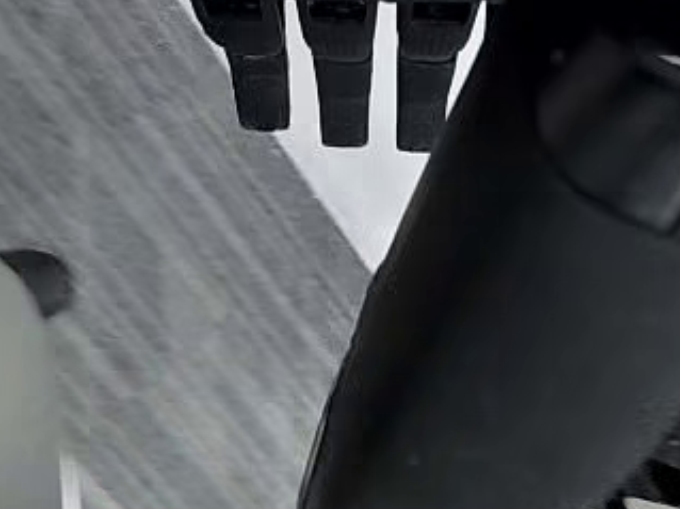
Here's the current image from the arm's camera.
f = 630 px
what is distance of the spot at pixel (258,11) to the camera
4.8 inches
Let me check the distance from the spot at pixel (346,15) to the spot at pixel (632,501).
25.2 inches
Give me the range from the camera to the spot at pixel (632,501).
24.4 inches
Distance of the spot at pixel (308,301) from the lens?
27.2 inches
